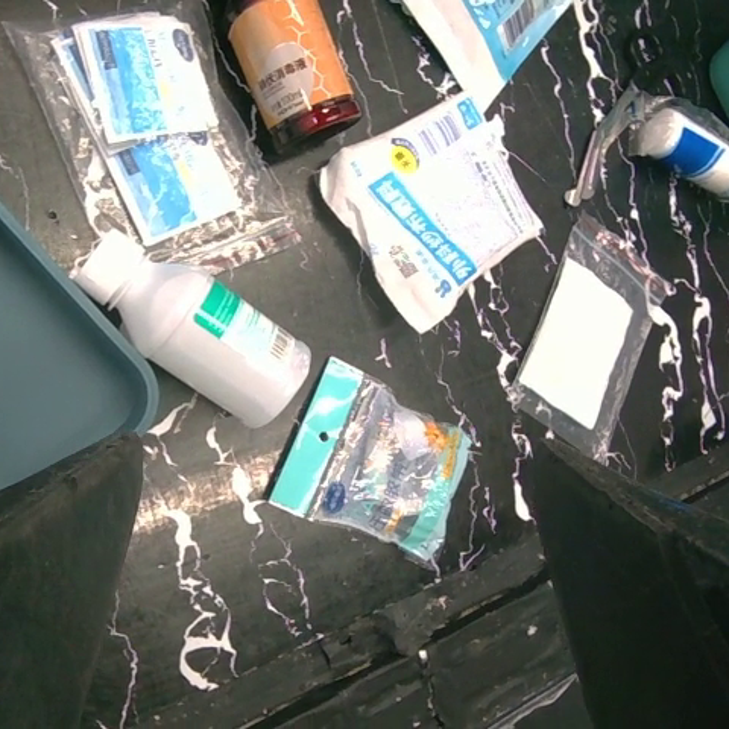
<question>Against the flat packets, is the white bottle positioned right or left in this shot? Return JSON.</question>
<answer>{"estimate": "left"}</answer>
<question>From the white bottle, which vertical direction in the image leads to the flat packets? Say up or down. Return JSON.</question>
<answer>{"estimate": "up"}</answer>
<question>Is the white bottle narrow enough for fingers limited to a 3 cm opening? Return JSON.</question>
<answer>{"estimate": false}</answer>
